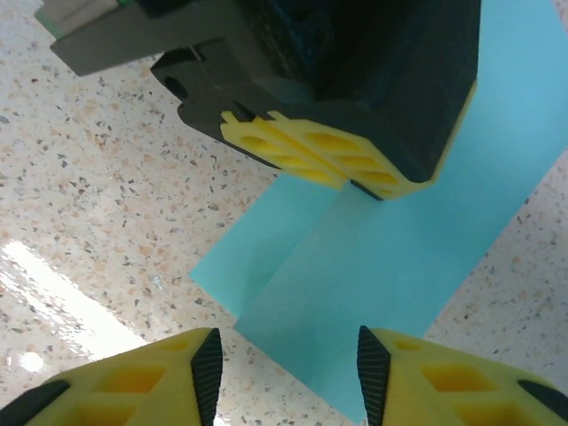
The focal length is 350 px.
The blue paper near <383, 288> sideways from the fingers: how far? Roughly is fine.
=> Right by 4 cm.
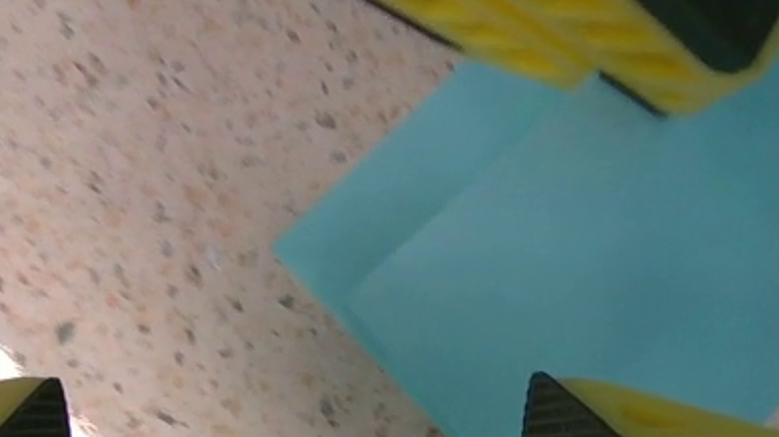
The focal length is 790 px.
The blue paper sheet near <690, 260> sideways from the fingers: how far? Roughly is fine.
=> Right by 8 cm.
